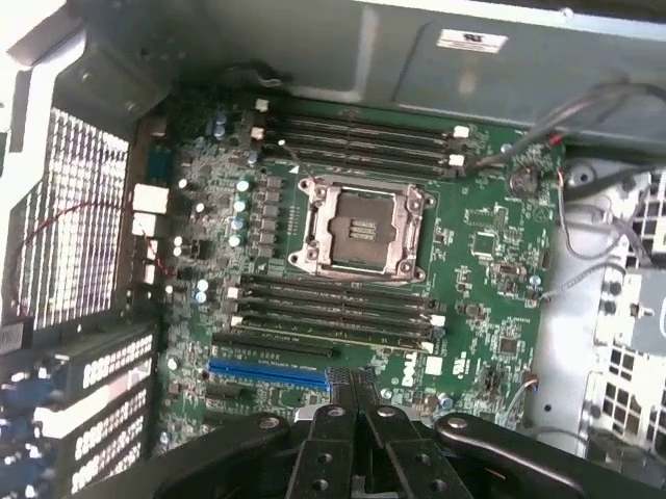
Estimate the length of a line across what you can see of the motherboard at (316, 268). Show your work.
Physical span ≈ 28.6 cm
Endpoints: (169, 272), (549, 263)
Span in pixels = √((549 − 169)² + (272 − 263)²) = 380 px
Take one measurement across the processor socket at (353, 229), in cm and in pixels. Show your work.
Physical span ≈ 8.5 cm
Endpoints: (306, 224), (418, 236)
Span in pixels = √((418 − 306)² + (236 − 224)²) = 113 px
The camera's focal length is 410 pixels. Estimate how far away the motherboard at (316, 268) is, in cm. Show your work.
Distance = focal length × physical span / span in pixels = 410 × 28.6 / 380 = 30.9 cm
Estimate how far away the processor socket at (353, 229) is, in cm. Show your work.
Distance = focal length × physical span / span in pixels = 410 × 8.5 / 113 = 30.8 cm
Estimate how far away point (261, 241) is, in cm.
30.9
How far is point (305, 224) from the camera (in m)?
0.31
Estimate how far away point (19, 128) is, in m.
0.18
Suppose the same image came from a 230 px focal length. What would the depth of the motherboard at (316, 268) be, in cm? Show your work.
Distance = focal length × physical span / span in pixels = 230 × 28.6 / 380 = 17.3 cm
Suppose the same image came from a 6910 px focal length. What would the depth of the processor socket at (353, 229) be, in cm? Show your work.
Distance = focal length × physical span / span in pixels = 6910 × 8.5 / 113 = 519.8 cm
